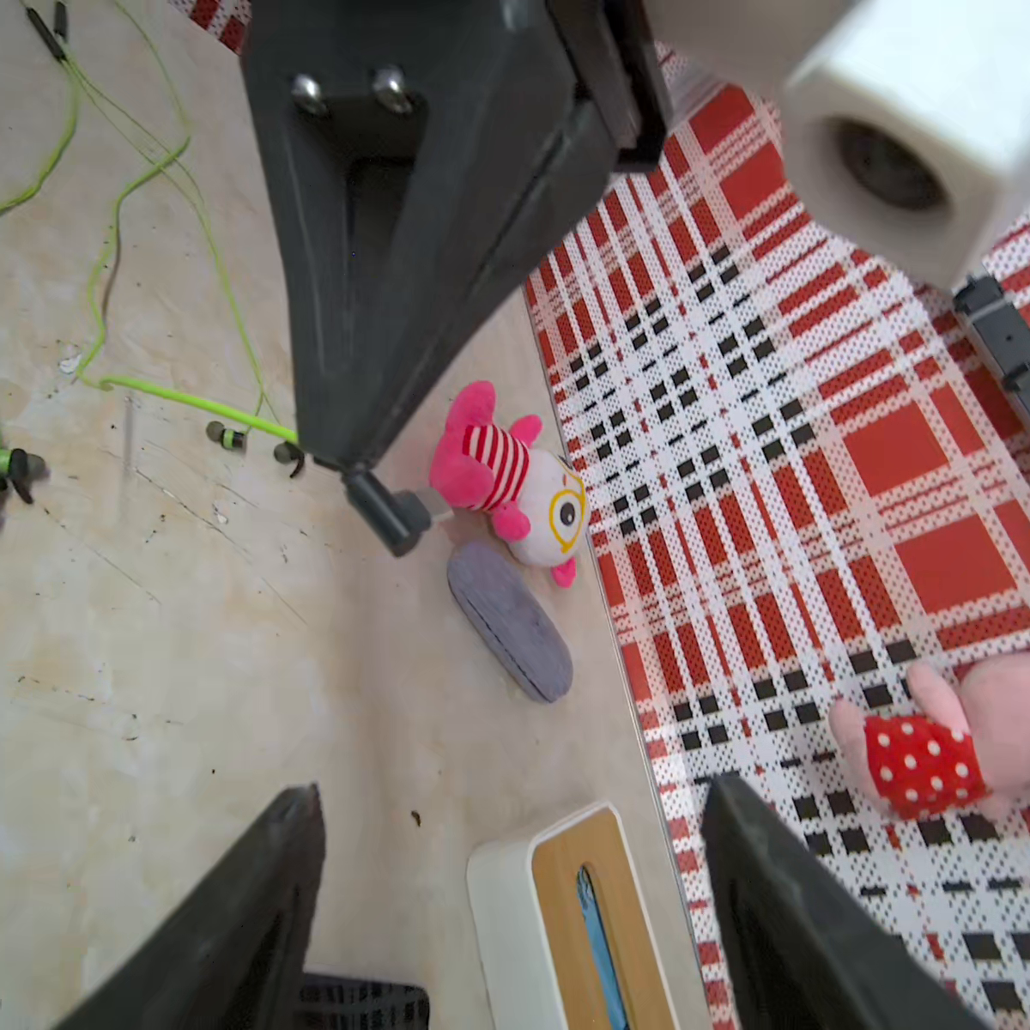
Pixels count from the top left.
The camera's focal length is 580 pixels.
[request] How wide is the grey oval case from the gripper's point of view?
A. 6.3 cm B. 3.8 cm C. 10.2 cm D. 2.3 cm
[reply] A
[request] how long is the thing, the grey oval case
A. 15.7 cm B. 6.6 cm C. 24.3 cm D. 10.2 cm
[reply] A
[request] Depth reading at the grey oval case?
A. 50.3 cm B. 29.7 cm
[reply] A
